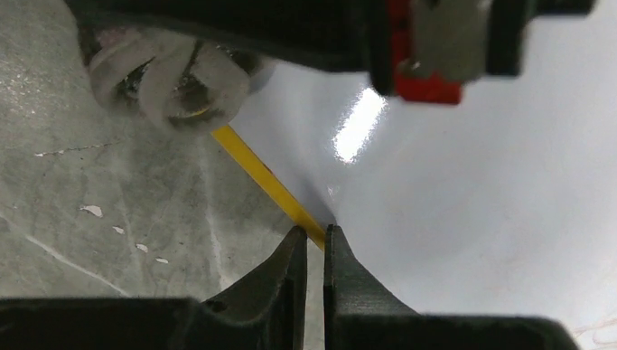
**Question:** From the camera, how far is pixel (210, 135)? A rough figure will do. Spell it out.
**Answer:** five inches

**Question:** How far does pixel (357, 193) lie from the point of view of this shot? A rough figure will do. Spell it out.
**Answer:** six inches

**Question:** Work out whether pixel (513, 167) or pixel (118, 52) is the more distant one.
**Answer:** pixel (513, 167)

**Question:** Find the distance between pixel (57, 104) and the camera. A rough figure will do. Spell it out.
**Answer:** five inches

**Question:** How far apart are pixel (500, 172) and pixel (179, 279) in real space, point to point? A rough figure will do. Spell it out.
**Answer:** five inches

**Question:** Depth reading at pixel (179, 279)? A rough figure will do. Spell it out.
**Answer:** six inches

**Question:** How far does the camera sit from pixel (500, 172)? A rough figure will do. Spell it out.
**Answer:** six inches

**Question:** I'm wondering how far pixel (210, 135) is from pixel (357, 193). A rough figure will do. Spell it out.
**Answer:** two inches

